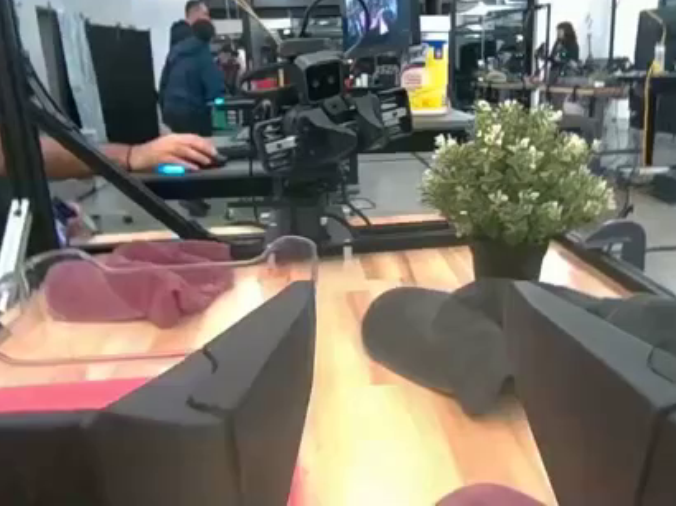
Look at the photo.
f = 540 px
The maximum extent of the maroon fabric located at column 99, row 292 is roughly 21 cm.
The camera is separated from the maroon fabric located at column 99, row 292 by 60 cm.
